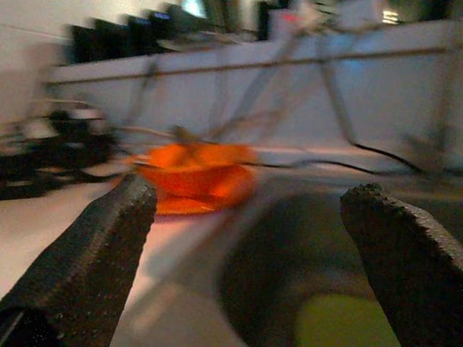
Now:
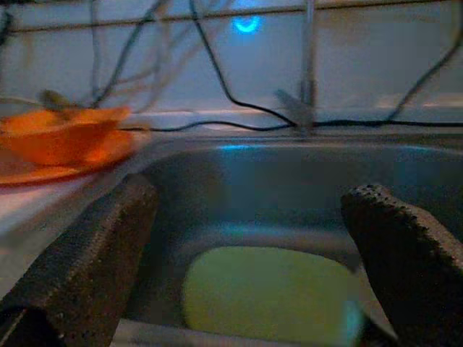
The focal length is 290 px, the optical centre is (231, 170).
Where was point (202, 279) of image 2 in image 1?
[317, 328]
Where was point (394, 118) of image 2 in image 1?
out of view
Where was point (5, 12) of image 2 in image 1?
[148, 60]
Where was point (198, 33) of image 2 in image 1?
[320, 75]
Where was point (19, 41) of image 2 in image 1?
[157, 83]
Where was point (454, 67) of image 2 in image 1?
out of view
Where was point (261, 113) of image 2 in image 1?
[380, 156]
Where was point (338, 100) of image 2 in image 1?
out of view
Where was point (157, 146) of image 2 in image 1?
[272, 183]
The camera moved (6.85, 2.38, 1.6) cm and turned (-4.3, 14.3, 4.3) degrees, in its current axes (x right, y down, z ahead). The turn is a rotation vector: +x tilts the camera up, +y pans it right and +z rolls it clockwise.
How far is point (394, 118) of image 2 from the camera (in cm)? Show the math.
In image 1: out of view, so can't triangulate
Estimated depth ~ 50.4 cm
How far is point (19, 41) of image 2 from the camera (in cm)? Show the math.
In image 1: (157, 83)
Lens distortion: small
Without the rotation = (157, 83) rotated by (4.3, -14.3, -4.3) degrees = (61, 57)
Disparity in x = 61 - 19 = 42 px
Pixels from centre = 61 - 231 = -170 px
Depth = (focal length * move right - pixels from centre * move ahead) / disparity = (290 * 6.85 - (-170) * 1.6) / 42 = (1986.5 - (-272)) / 42 = 2258.5 / 42 = 53.8 cm
